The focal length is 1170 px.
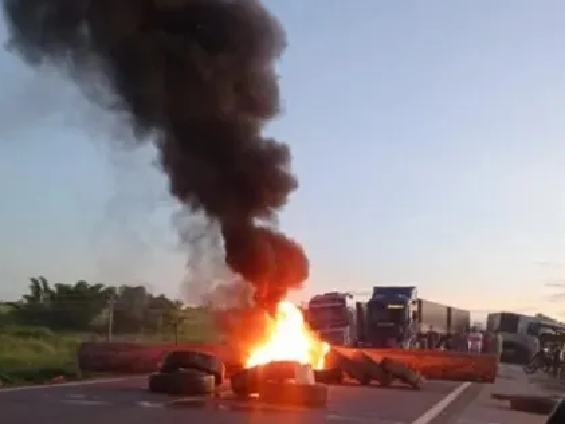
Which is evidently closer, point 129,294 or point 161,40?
point 161,40

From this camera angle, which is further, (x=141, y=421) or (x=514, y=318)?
(x=514, y=318)

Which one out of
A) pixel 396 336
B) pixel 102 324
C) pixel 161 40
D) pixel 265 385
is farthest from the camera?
pixel 102 324

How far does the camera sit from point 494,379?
3720 cm

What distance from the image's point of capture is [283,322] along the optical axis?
33.9m

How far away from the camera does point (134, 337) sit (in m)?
55.8

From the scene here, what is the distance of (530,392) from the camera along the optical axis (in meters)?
32.7

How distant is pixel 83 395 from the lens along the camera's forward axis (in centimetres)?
2346

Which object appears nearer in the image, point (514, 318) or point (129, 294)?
point (129, 294)

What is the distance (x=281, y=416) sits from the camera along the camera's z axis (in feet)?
66.2

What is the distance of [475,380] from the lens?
121 ft

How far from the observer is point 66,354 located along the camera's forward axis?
41342 millimetres

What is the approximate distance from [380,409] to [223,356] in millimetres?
11375

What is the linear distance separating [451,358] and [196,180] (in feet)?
35.2

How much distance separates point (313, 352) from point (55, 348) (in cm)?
1428

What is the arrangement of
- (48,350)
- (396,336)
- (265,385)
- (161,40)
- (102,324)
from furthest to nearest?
(102,324) > (396,336) > (48,350) > (161,40) > (265,385)

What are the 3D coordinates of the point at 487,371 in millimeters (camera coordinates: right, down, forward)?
(6499, 5037, 36749)

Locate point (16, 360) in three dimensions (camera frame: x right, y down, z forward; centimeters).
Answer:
(-765, 427, 3397)

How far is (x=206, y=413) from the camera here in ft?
65.9

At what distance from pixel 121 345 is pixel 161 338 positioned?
1930cm

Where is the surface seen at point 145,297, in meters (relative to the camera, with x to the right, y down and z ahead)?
(-6.68, 4.17, 57.39)

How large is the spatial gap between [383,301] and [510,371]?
7.63m

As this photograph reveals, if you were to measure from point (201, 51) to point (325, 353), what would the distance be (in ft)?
30.9
